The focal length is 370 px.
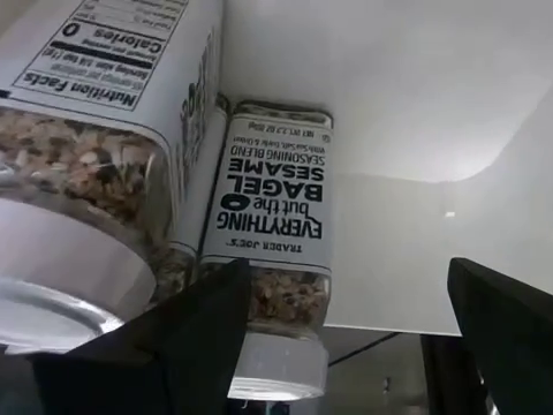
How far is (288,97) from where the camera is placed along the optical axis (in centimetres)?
16.1

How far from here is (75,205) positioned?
7.1cm

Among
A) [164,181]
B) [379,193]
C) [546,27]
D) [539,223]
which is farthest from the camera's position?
[379,193]

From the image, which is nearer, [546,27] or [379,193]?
[546,27]

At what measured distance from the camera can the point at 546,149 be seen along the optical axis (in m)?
0.143

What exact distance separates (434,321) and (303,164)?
96mm

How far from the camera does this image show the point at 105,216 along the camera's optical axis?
7.3 centimetres

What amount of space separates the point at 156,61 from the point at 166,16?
2.1 cm

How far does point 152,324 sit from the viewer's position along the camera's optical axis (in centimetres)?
6.8

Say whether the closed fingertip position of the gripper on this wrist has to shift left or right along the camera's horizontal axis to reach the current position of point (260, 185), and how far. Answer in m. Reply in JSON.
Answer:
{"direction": "left", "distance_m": 0.026}

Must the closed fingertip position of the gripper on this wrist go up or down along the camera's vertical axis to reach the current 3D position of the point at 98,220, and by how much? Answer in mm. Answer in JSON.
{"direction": "up", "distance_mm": 18}

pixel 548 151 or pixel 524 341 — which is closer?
pixel 524 341

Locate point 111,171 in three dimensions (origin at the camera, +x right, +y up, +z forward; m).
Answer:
(-0.031, 0.007, 0.075)

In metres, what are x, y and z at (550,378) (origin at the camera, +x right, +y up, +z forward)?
(0.049, -0.031, 0.062)

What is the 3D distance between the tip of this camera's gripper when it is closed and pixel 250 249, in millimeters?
30

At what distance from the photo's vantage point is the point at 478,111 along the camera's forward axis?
0.154m

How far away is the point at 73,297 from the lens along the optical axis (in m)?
0.066

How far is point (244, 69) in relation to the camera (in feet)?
0.503

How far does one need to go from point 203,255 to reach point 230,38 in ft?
0.272

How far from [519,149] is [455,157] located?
2.8cm

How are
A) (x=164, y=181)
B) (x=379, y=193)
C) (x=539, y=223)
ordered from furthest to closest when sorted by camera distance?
1. (x=379, y=193)
2. (x=539, y=223)
3. (x=164, y=181)

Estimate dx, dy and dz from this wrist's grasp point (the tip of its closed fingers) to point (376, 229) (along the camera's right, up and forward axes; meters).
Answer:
(0.031, 0.009, 0.080)

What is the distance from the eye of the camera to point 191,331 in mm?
70

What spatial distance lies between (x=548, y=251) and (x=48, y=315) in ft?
0.540

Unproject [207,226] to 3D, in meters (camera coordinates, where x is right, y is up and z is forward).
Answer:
(-0.021, -0.006, 0.119)

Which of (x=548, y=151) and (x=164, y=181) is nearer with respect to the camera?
(x=164, y=181)

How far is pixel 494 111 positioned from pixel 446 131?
2.2 centimetres
